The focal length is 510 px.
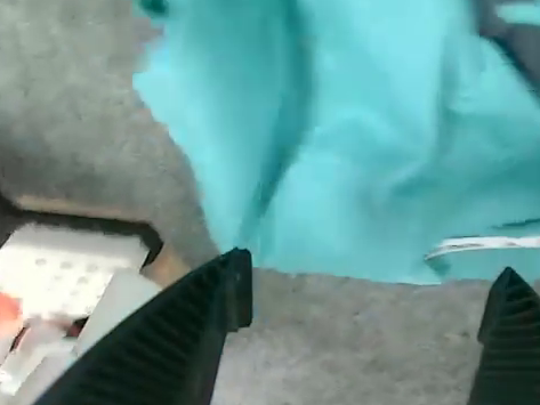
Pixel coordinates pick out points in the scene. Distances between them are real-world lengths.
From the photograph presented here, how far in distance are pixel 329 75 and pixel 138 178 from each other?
0.09 meters

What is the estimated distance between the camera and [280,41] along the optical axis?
6.78 inches

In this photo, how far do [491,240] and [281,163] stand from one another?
91 millimetres

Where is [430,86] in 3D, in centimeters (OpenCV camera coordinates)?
(5.5, -3.9, 17.1)

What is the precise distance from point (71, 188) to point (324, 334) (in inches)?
5.23

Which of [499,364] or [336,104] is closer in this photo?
[499,364]

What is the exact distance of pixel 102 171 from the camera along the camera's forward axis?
21.2 cm

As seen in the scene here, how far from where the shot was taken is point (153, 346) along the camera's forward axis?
0.10 m

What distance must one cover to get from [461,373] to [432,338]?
0.03 m

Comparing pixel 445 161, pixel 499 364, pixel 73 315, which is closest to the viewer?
pixel 499 364

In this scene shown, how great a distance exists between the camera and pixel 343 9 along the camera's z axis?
166 mm

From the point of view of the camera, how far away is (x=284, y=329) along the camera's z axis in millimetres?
249

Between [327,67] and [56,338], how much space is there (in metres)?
0.17

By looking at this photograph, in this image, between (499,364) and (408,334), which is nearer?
(499,364)

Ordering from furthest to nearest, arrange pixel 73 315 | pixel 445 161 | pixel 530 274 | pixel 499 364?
pixel 73 315 > pixel 530 274 > pixel 445 161 > pixel 499 364

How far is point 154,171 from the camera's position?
0.21 meters

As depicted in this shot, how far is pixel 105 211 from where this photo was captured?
22.4 centimetres

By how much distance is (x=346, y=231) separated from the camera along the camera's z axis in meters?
0.21

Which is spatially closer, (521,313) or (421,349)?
(521,313)

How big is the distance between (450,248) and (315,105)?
0.08 m

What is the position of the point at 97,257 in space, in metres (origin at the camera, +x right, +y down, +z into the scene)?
(-0.071, 0.023, 0.218)

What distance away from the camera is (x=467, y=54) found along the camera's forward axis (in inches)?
6.53

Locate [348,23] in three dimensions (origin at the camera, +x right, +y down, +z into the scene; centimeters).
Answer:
(2.6, -5.9, 16.8)
